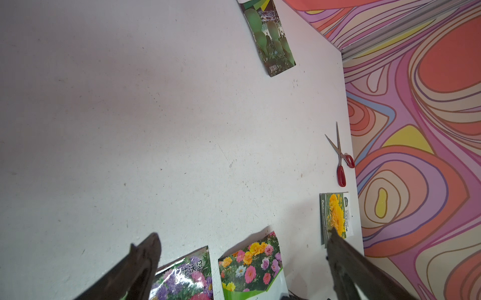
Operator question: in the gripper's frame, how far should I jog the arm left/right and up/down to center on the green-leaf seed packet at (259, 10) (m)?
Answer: The gripper should go 0.036 m right and 0.163 m up.
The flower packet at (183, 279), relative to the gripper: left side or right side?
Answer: From what I can see, left.
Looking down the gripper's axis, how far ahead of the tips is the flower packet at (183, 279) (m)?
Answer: The flower packet at (183, 279) is 0.045 m ahead.
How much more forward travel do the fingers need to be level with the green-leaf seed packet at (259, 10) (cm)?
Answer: Approx. 34.0 cm.
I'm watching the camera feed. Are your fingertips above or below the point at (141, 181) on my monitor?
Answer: In the image, the fingertips are below the point at (141, 181).
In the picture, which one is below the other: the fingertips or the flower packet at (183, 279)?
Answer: The flower packet at (183, 279) appears below the fingertips in the picture.
